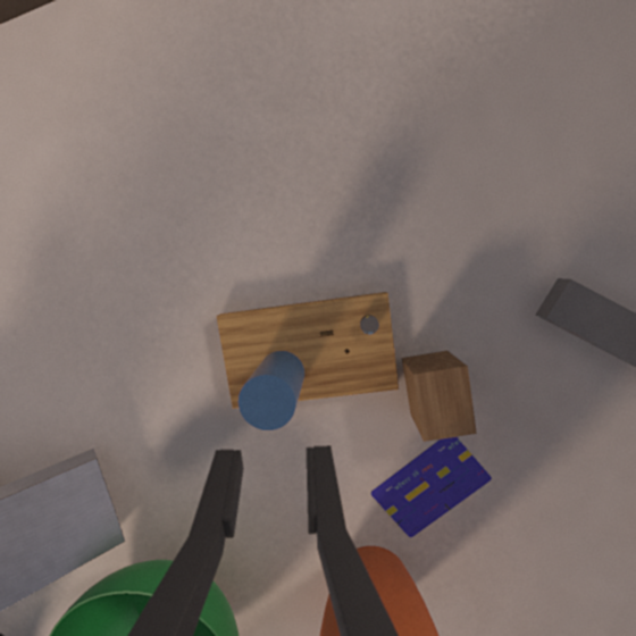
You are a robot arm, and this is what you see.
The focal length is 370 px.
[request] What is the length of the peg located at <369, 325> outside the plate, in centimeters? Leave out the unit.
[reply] 0.7
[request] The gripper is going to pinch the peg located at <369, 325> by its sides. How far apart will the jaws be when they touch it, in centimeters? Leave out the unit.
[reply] 1.4
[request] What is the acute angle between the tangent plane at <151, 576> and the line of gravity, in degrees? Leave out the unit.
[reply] 10
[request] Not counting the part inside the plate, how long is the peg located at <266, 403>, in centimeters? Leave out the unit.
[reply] 6.3
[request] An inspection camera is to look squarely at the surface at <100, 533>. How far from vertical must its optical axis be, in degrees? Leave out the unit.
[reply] 38
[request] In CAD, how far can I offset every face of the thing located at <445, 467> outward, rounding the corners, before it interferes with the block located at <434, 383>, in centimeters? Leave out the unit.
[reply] 1.9
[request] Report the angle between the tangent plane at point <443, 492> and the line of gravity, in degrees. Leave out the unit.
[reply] 90
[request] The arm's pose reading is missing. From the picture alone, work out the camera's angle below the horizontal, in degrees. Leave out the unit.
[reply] 81
